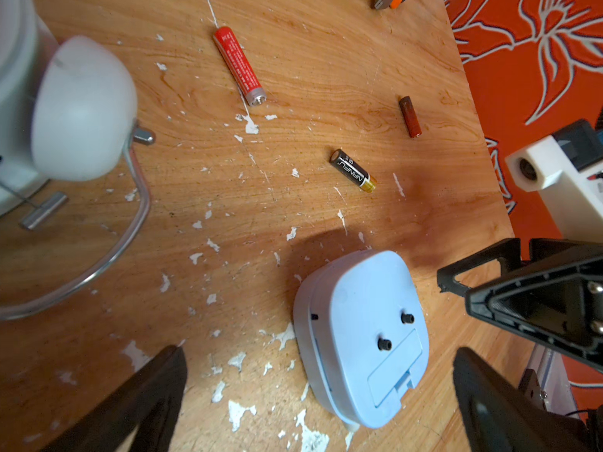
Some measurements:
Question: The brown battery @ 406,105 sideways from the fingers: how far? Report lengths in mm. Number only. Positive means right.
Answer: 103

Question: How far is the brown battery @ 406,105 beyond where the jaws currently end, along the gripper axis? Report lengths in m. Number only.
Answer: 0.287

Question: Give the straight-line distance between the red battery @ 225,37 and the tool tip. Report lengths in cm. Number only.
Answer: 18.8

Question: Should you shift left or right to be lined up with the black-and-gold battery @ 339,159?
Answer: right

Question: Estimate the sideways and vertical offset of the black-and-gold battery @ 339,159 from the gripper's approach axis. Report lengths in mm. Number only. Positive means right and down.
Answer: [12, -28]

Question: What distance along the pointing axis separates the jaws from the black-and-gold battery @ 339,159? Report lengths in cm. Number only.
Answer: 15.1

